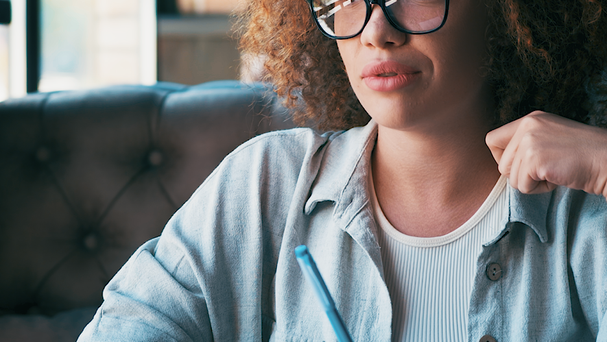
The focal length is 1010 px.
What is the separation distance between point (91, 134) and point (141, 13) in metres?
1.81

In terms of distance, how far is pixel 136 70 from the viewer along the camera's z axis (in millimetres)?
3484

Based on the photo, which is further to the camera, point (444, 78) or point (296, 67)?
point (296, 67)

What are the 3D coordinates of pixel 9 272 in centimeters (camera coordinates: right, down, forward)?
(-52, 18, 176)

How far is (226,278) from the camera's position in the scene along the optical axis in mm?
1244

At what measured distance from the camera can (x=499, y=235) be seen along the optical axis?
1167 millimetres

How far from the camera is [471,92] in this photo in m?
1.23

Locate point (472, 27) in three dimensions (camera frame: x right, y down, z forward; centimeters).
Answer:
(20, -17, 120)

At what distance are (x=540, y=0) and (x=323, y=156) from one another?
33 centimetres

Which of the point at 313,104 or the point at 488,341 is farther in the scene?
the point at 313,104

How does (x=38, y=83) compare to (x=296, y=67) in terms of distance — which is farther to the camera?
(x=38, y=83)

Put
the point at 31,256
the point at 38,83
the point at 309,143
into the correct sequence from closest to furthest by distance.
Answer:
the point at 309,143, the point at 31,256, the point at 38,83

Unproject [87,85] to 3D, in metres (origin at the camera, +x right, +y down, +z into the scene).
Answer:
(-0.65, -0.26, 3.00)

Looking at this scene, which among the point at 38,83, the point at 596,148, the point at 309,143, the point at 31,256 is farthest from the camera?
the point at 38,83

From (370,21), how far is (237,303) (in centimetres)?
38

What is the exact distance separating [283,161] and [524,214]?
32 centimetres

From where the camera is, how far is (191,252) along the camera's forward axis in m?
1.23

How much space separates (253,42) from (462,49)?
43cm

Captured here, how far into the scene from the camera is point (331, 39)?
1382mm

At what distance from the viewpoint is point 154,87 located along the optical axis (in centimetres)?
187

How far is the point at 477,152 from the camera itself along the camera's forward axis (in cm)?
126

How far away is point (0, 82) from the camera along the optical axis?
2487 mm

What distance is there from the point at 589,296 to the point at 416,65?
33cm
